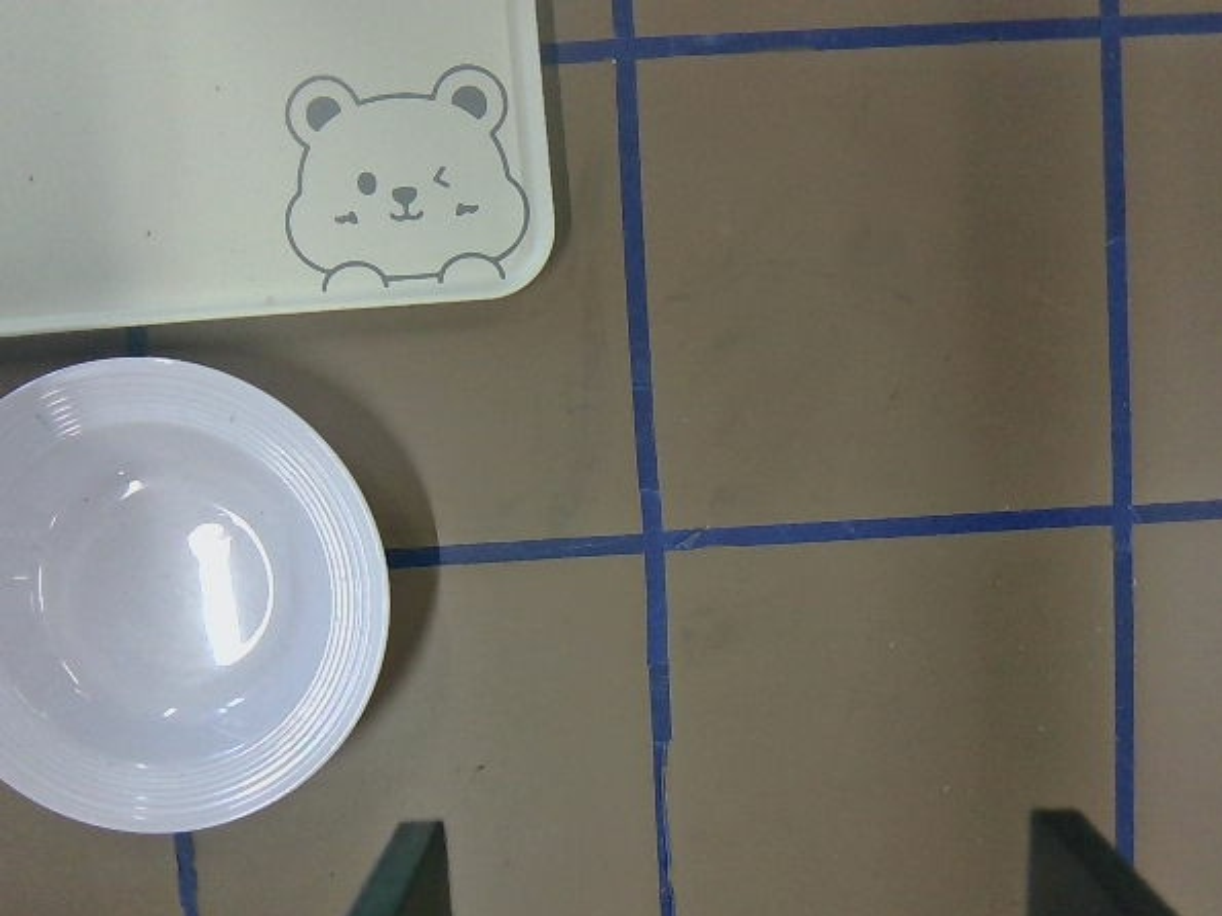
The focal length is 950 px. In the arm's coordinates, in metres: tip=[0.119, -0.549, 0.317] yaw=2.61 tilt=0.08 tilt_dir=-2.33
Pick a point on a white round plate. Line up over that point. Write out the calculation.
White round plate: at (194, 574)
Going straight down, the gripper lands at: (677, 595)
Offset right in the picture ≈ -0.239 m
Offset up in the picture ≈ 0.015 m
Picture right, in the arm's axes = (cos(yaw), sin(yaw)) = (cos(2.61), sin(2.61)) = (-0.862, 0.507)
Picture up, in the arm's axes = (-sin(yaw), cos(yaw)) = (-0.507, -0.862)
Move = offset right · picture right + offset up · picture up = -0.239 · (-0.862, 0.507) + 0.015 · (-0.507, -0.862) = (0.198, -0.134) m
Target = tip + move = (0.119, -0.549) + (0.198, -0.134) = (0.317, -0.683) m
Length of the move = √(0.198² + (-0.134)²) = 0.239 m
Lined up before the move (within 0.02 m)? 0.239 ≥ 0.02, so no
